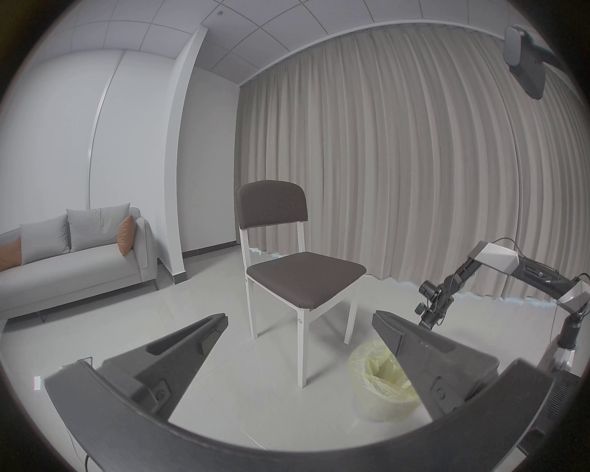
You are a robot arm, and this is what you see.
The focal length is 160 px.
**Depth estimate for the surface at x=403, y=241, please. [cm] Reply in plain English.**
I'd estimate 127 centimeters.

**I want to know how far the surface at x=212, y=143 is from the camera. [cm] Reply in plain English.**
I'd say 201 centimeters.

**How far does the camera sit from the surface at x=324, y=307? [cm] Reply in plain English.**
The surface at x=324, y=307 sits about 48 centimeters away.

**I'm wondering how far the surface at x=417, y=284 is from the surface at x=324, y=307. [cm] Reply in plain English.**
I'd say 127 centimeters.

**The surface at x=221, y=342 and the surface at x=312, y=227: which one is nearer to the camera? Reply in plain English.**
The surface at x=221, y=342 is closest.

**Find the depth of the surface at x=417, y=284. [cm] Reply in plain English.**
The depth is 121 centimeters.

